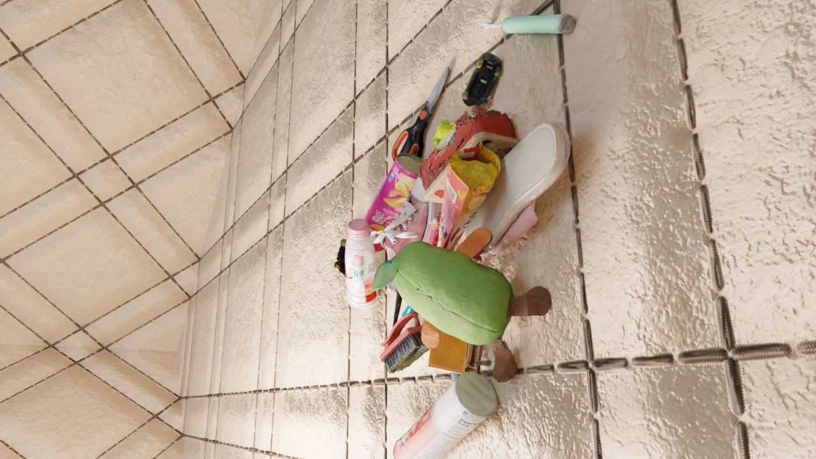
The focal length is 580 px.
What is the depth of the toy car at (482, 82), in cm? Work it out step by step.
Edges: (493, 54), (470, 106)
Actual size across the line of sight ≈ 9.4 cm
Size in the image = √((493 − 470)² + (106 − 54)²) = 57 px
Distance from the camera = focal length × actual size ÷ size in the image = 580 × 9.4 ÷ 57 = 95.6 cm
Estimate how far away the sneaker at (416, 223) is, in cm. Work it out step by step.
Edges: (424, 188), (387, 258)
Actual size across the line of sight ≈ 14.4 cm
Size in the image = √((424 − 387)² + (258 − 188)²) = 79 px
Distance from the camera = focal length × actual size ÷ size in the image = 580 × 14.4 ÷ 79 = 105.7 cm
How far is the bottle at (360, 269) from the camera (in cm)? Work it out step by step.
Edges: (359, 218), (361, 308)
Actual size across the line of sight ≈ 18.1 cm
Size in the image = √((361 − 359)² + (308 − 218)²) = 90 px
Distance from the camera = focal length × actual size ÷ size in the image = 580 × 18.1 ÷ 90 = 116.6 cm
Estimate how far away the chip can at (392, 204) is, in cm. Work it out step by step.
Edges: (396, 157), (393, 255)
Actual size across the line of sight ≈ 19.5 cm
Size in the image = √((396 − 393)² + (255 − 157)²) = 98 px
Distance from the camera = focal length × actual size ÷ size in the image = 580 × 19.5 ÷ 98 = 115.4 cm
